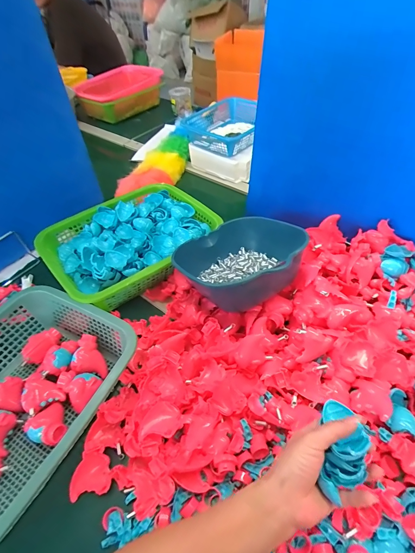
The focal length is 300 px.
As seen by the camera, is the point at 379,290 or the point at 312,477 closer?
the point at 312,477

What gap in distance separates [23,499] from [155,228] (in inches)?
20.06

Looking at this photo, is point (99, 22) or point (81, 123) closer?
point (81, 123)

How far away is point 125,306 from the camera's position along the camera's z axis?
0.633 m

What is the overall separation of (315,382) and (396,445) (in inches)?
4.80

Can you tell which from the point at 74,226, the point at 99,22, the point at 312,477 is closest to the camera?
the point at 312,477

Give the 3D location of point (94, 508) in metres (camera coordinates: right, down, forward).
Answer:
(-0.155, 0.320, 0.418)

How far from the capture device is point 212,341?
50.4 cm

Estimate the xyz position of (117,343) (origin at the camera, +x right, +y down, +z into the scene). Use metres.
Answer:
(-0.154, 0.114, 0.519)

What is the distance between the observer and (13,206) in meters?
0.659

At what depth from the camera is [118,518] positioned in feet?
1.308

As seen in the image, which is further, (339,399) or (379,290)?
(379,290)

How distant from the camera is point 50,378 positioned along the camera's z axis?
492 millimetres

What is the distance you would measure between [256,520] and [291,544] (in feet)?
0.356

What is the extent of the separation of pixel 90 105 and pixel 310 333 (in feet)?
4.241

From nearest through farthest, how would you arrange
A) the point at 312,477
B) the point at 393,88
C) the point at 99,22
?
the point at 312,477
the point at 393,88
the point at 99,22

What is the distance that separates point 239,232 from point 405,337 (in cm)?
34.2

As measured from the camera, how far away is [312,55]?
506 millimetres

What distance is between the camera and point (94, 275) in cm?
57.3

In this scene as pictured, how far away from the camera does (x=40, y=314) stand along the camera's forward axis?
56.4 centimetres

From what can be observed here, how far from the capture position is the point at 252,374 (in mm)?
491

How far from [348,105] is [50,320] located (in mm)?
668

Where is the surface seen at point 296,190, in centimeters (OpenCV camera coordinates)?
(18.8, -18.1, 64.3)
